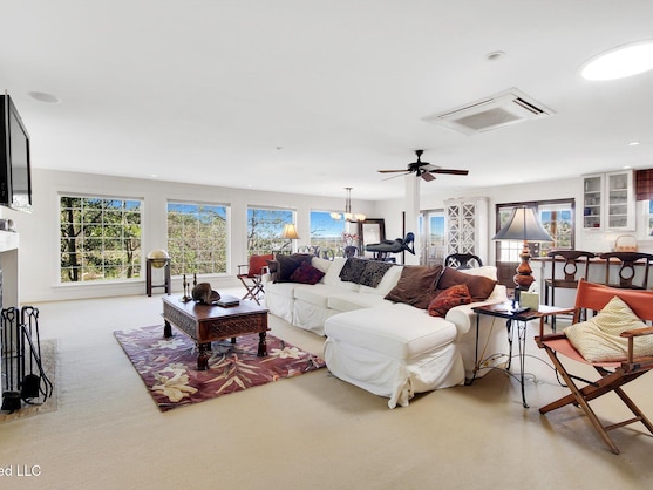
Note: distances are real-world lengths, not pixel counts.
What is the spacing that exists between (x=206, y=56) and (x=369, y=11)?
1.14 m

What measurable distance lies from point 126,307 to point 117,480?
4585mm

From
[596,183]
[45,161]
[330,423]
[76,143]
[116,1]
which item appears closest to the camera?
[116,1]

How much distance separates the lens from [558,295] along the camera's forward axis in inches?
210

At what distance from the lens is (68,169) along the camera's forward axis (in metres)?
6.01

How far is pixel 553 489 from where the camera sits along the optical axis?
1.69 m

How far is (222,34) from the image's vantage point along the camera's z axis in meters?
2.08

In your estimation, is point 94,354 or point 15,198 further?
point 94,354

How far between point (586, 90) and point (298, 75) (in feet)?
7.77

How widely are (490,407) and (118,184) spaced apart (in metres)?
7.12

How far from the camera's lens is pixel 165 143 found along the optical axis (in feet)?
14.5

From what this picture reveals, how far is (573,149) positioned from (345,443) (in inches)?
194

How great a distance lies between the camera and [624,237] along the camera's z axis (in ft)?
20.9

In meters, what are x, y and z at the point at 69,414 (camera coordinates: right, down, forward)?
(-1.73, 1.14, 2.28)

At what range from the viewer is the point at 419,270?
3850 mm

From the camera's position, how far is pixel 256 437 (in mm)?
2063

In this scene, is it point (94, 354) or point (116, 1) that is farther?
point (94, 354)

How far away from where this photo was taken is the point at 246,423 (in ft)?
7.29

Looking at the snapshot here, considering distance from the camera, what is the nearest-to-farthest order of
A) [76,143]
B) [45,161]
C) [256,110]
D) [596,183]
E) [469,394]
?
1. [469,394]
2. [256,110]
3. [76,143]
4. [45,161]
5. [596,183]

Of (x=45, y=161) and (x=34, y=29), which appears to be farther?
(x=45, y=161)

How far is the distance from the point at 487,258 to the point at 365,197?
3.68 m

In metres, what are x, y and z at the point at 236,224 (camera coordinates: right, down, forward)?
(-2.16, -0.49, 8.18)

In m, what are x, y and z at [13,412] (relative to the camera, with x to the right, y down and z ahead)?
(-2.09, 1.12, 2.25)
